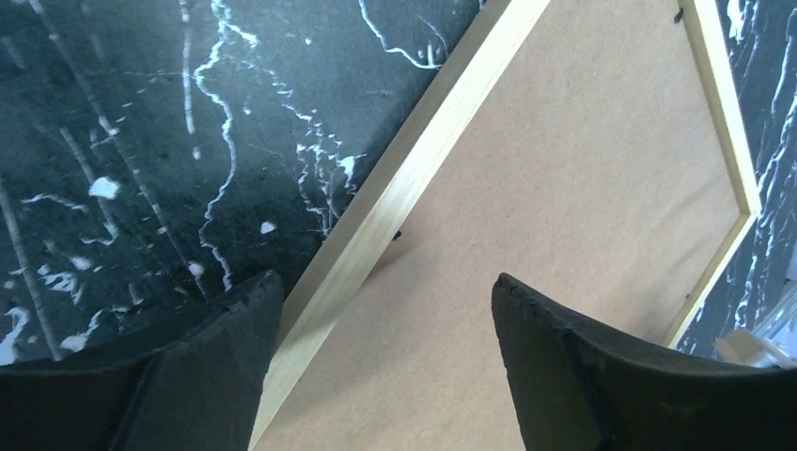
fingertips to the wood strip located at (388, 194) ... 3.1 cm.
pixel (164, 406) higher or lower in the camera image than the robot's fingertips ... Lower.
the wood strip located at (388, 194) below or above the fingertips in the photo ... Above.
